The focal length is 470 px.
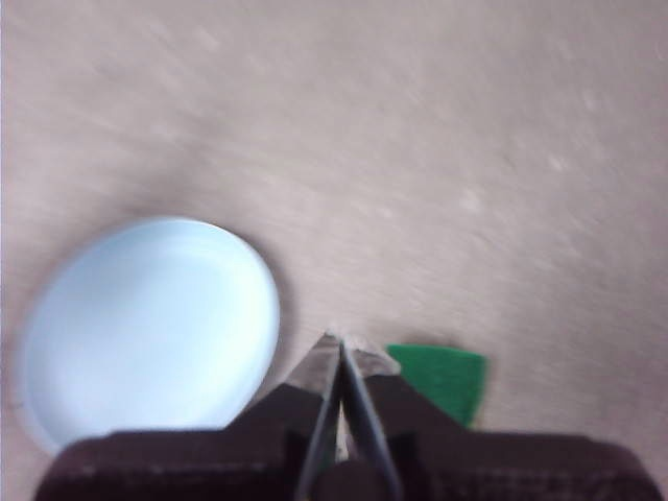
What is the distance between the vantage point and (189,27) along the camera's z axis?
22.70 inches

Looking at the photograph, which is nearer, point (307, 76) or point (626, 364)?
point (626, 364)

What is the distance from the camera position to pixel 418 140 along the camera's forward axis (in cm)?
45.1

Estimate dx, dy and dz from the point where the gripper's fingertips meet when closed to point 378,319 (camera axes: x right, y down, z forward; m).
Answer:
(0.028, 0.030, 0.233)

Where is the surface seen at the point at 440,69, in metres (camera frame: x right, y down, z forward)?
(0.103, -0.188, 0.494)

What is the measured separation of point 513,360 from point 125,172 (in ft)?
1.298

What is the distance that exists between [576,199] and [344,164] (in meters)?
0.204

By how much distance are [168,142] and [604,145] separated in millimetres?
418

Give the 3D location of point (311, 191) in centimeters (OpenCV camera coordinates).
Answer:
(-2.9, -5.3, 43.6)

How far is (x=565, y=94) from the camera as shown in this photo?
457 mm

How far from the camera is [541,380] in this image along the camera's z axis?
33.1 centimetres

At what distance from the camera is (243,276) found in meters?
0.384

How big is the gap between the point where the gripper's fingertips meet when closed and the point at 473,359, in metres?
0.202

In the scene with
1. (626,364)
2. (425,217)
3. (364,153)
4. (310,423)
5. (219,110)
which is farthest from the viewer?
(219,110)

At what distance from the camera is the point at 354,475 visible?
0.228 feet

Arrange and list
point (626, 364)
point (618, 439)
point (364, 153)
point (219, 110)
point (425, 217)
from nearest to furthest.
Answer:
point (618, 439) < point (626, 364) < point (425, 217) < point (364, 153) < point (219, 110)

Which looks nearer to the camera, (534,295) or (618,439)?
(618,439)

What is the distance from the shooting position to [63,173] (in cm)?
48.0

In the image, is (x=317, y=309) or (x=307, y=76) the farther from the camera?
(x=307, y=76)

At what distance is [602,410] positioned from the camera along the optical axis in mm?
317

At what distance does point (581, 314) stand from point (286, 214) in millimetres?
253

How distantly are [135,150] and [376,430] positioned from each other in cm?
47.7

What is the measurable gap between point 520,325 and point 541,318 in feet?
0.053

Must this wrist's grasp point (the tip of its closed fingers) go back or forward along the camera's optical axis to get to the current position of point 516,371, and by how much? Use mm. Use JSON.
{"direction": "forward", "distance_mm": 202}

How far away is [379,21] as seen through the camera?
542 mm

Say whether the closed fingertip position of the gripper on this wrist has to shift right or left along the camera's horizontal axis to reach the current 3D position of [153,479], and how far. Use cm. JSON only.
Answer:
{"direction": "left", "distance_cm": 2.1}

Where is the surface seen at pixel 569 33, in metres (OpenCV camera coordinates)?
(0.239, -0.227, 0.497)
